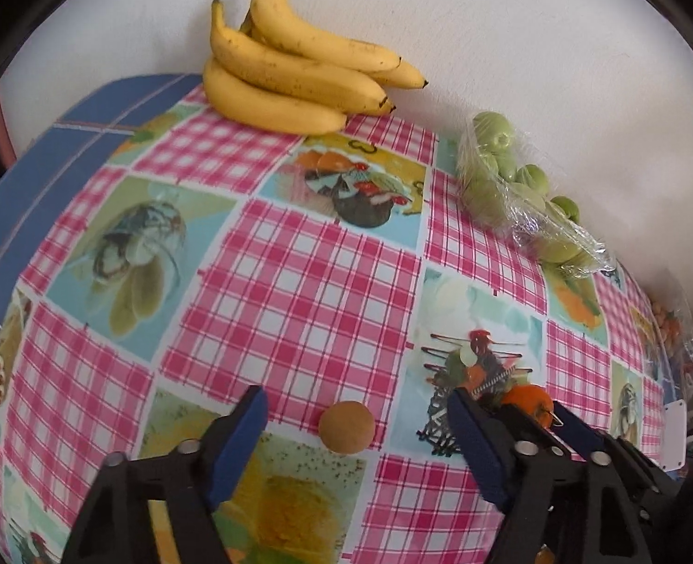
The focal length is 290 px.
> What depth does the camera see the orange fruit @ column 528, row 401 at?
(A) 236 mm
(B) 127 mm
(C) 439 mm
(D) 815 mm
B
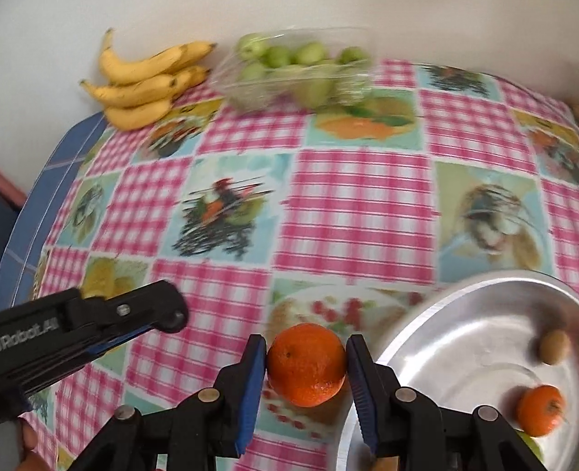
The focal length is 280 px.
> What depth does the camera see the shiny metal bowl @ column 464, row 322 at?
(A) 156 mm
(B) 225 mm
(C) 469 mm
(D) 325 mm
A
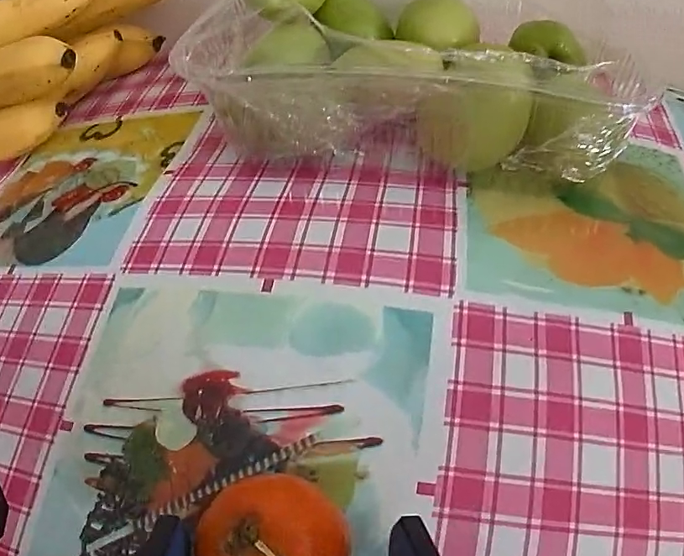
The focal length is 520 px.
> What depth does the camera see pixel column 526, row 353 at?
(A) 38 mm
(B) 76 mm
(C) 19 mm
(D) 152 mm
D
